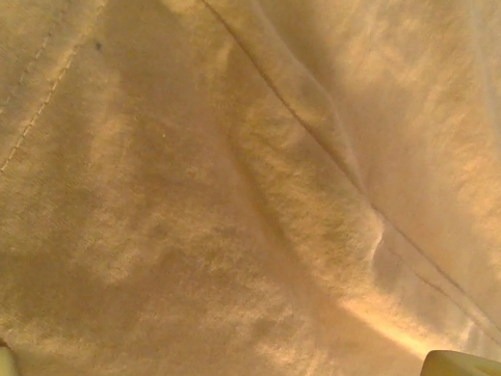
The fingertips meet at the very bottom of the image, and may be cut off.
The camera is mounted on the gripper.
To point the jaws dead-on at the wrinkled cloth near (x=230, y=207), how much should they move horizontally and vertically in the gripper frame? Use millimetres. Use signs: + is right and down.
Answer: 4, -24
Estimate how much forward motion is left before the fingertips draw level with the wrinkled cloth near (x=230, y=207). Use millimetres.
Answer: 37
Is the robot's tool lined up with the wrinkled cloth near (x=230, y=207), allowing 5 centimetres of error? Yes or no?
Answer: yes
